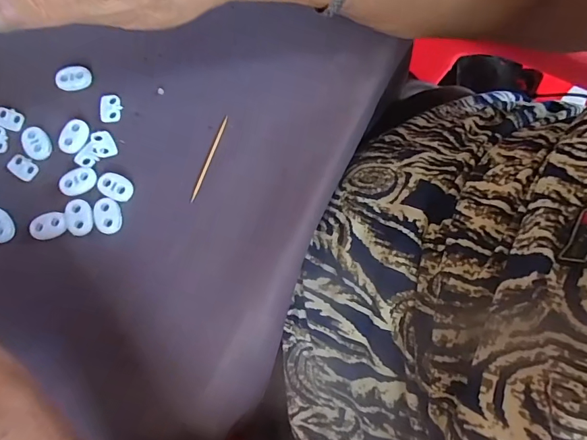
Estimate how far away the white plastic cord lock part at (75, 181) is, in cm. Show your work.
Endpoints: (59, 188), (96, 174)
True span: about 2.5 cm
Span in the image = sqrt((96 - 59)^2 + (188 - 174)^2) = 40 px
Focal length: about 410 px
Depth = focal length * true span / span in the image = 410 * 2.5 / 40 = 25.6 cm
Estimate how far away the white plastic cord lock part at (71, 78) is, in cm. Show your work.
Endpoints: (54, 78), (92, 78)
True span: about 2.5 cm
Span in the image = 92 - 54 = 38 px
Depth = focal length * true span / span in the image = 410 * 2.5 / 38 = 27.0 cm
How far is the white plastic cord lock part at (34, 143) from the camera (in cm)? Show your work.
Endpoints: (36, 127), (36, 160)
True span: about 2.1 cm
Span in the image = 160 - 127 = 33 px
Depth = focal length * true span / span in the image = 410 * 2.1 / 33 = 26.1 cm
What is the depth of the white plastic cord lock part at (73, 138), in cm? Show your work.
Endpoints: (81, 120), (65, 153)
True span: about 2.3 cm
Span in the image = sqrt((81 - 65)^2 + (153 - 120)^2) = 37 px
Depth = focal length * true span / span in the image = 410 * 2.3 / 37 = 25.5 cm
